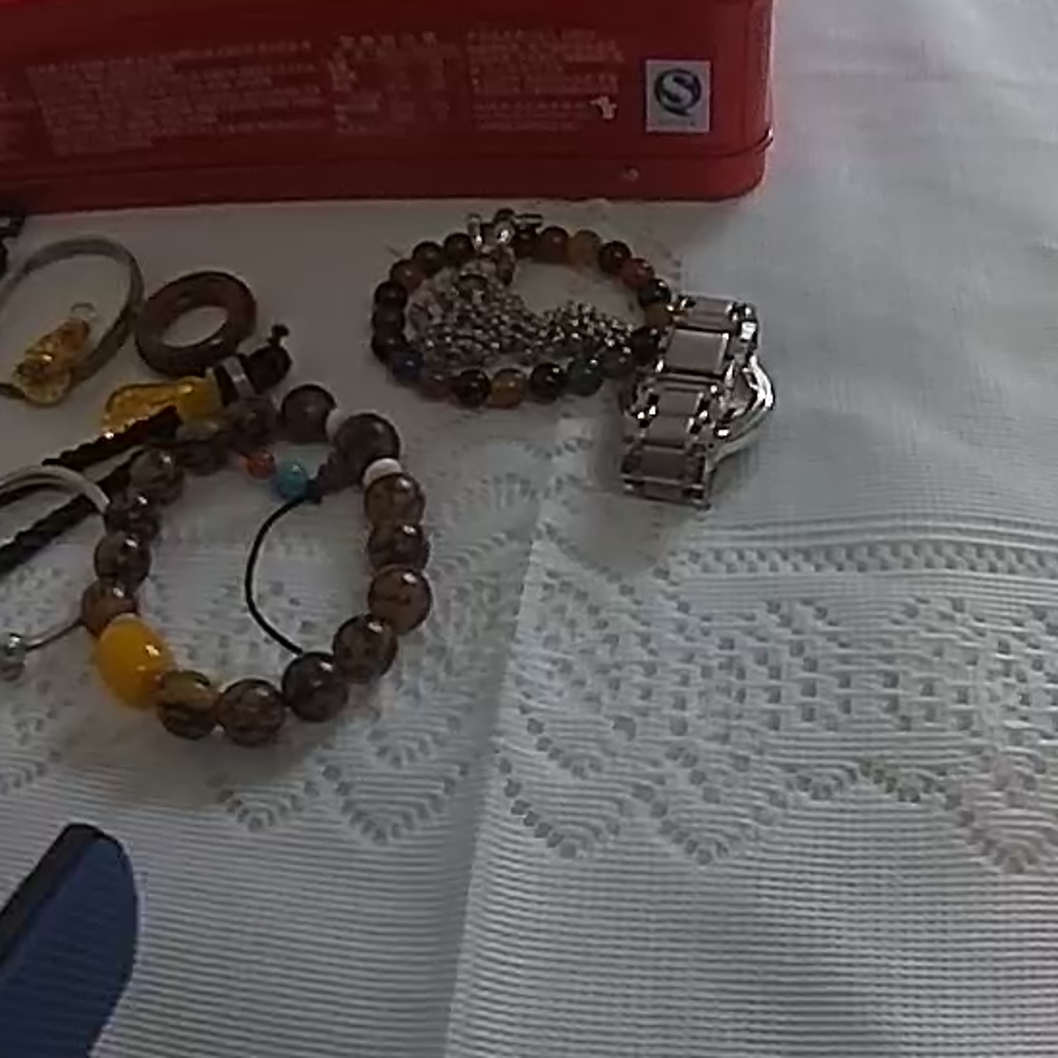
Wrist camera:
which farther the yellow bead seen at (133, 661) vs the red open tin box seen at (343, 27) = the red open tin box
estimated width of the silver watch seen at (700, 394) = 2.6 cm
